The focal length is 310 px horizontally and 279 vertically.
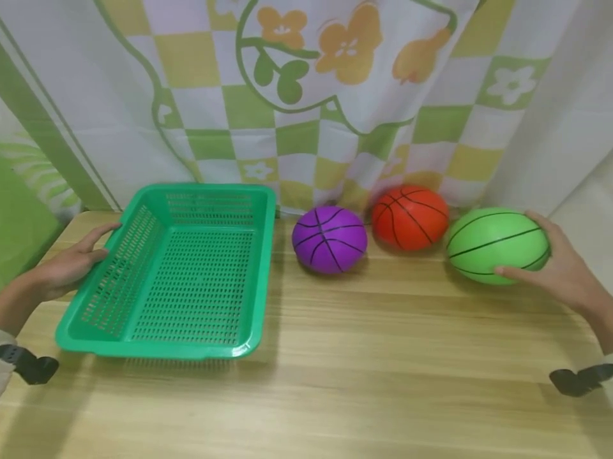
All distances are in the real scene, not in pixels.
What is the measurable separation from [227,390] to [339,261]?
0.871ft

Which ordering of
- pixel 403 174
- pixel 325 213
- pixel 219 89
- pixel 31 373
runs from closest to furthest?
pixel 31 373
pixel 219 89
pixel 325 213
pixel 403 174

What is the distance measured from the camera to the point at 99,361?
0.449 metres

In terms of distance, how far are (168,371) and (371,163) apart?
1.591 feet

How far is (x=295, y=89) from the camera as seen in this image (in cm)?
43.3

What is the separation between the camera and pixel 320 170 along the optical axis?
556 millimetres

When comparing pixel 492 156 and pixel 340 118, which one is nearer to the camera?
pixel 340 118

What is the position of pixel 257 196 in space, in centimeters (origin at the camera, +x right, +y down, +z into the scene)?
(-9.4, -7.0, 58.0)

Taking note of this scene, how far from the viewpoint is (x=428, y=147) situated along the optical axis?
1.769 feet

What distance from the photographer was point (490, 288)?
549 mm

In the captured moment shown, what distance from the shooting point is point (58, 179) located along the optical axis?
0.624m

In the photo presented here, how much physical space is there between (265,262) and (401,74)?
0.332 metres

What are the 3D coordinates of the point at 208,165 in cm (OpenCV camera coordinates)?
(-18.0, -12.9, 55.0)

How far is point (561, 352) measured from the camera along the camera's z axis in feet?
1.588

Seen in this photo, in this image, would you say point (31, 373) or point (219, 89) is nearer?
point (31, 373)

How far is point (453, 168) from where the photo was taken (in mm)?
557

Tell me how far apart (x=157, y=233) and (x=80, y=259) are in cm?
19.2

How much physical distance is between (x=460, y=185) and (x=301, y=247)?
0.319 metres

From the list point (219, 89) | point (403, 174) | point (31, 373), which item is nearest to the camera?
point (31, 373)

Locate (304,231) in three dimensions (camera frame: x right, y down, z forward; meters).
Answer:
(-0.003, 0.004, 0.511)

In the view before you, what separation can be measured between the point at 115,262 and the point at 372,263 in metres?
0.447

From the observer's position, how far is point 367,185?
0.561 m
